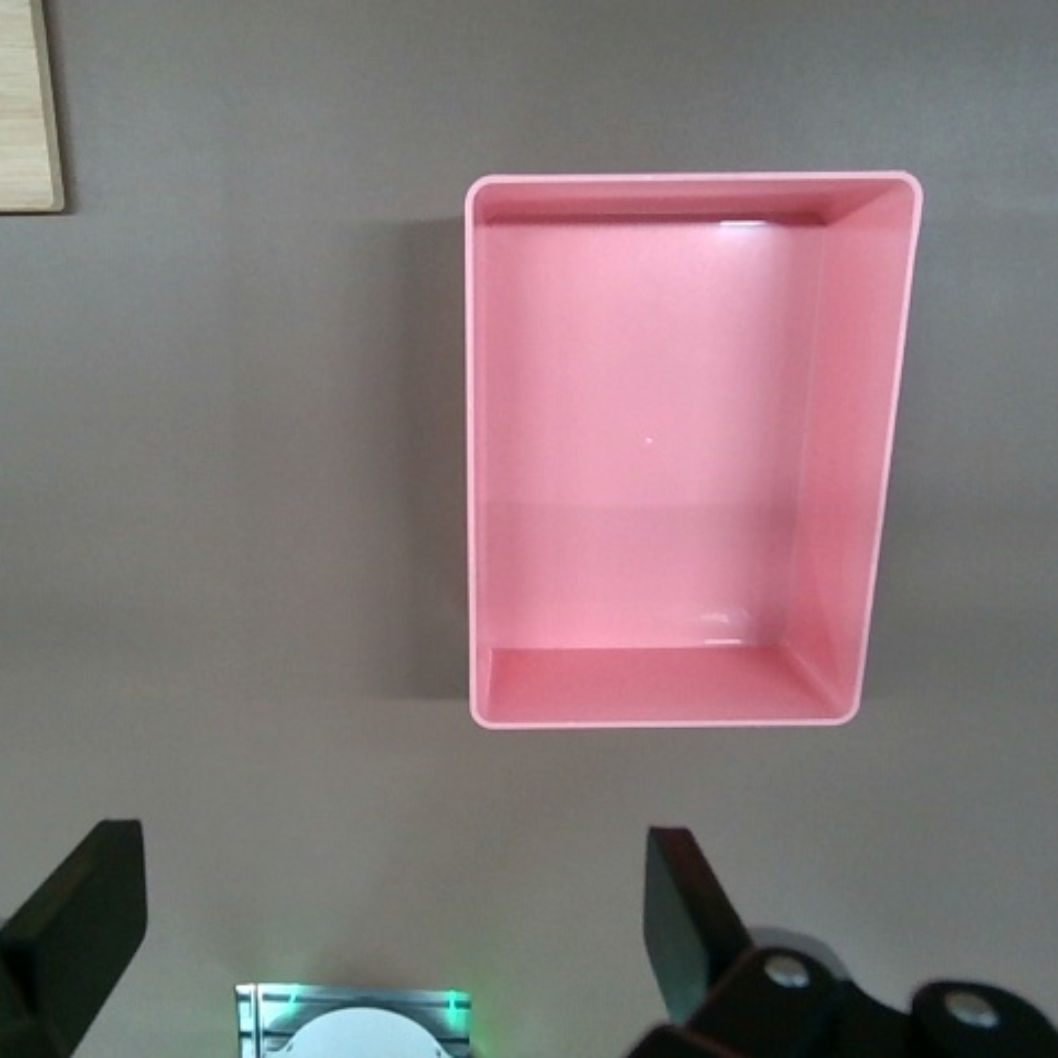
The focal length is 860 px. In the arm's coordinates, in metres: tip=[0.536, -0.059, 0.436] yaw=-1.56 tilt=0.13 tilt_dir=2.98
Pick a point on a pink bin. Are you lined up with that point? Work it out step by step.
Pink bin: pixel (860, 444)
Going straight down, the gripper lands at: (450, 464)
Offset right in the picture ≈ 0.245 m
Offset up in the picture ≈ 0.021 m
Picture right, in the arm's axes = (cos(yaw), sin(yaw)) = (cos(-1.56), sin(-1.56)) = (0.011, -1.000)
Picture up, in the arm's axes = (-sin(yaw), cos(yaw)) = (1.000, 0.011)
Move = offset right * picture right + offset up * picture up = 0.245 * (0.011, -1.000) + 0.021 * (1.000, 0.011) = (0.024, -0.245) m
New position = tip + move = (0.536, -0.059) + (0.024, -0.245) = (0.560, -0.304) m
Distance to move = sqrt(0.024^2 + (-0.245)^2) = 0.246 m
Lined up (within 0.02 m)? 0.246 >= 0.02, so no
